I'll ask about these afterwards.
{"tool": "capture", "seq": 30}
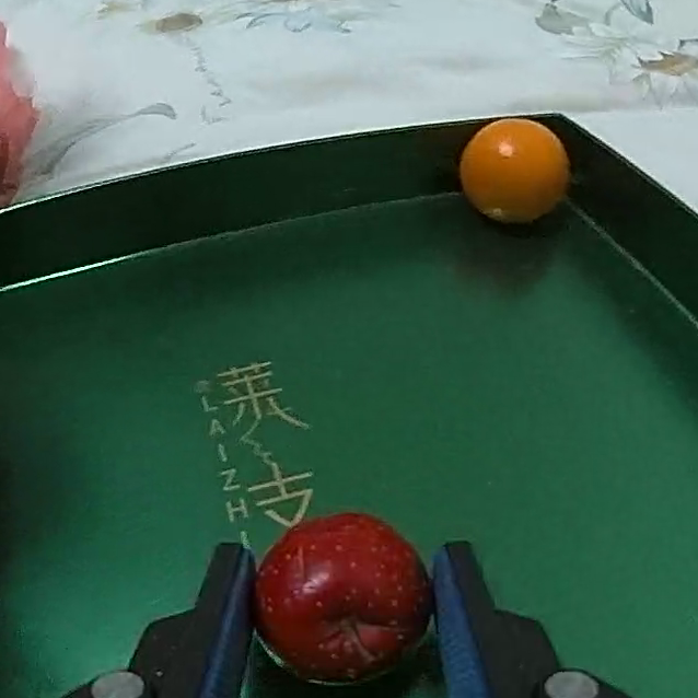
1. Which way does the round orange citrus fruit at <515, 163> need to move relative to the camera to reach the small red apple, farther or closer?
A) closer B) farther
A) closer
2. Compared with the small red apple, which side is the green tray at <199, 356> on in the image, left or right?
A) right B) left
B) left
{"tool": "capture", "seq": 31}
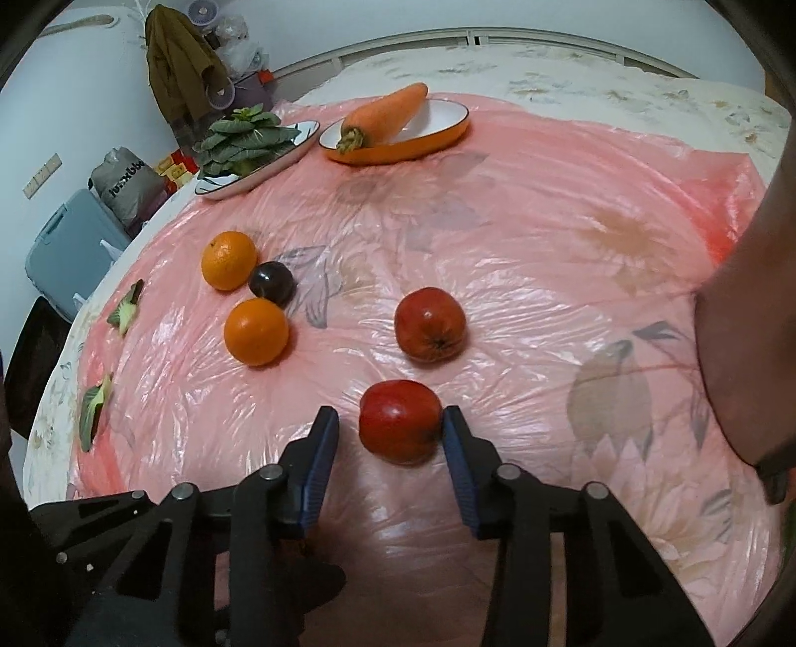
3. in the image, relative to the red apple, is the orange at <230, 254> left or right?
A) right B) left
B) left
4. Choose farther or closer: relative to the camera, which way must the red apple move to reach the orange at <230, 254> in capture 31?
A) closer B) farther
B) farther
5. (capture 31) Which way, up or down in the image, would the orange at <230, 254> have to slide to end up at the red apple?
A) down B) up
A) down
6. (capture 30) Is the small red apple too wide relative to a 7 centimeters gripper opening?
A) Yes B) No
B) No
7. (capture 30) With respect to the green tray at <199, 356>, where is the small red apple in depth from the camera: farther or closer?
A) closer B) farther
A) closer
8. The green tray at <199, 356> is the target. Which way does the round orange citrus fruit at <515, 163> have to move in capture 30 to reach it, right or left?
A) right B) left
B) left
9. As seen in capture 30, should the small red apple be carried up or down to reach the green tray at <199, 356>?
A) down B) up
B) up
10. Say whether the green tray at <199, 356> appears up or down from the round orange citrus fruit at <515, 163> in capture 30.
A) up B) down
B) down
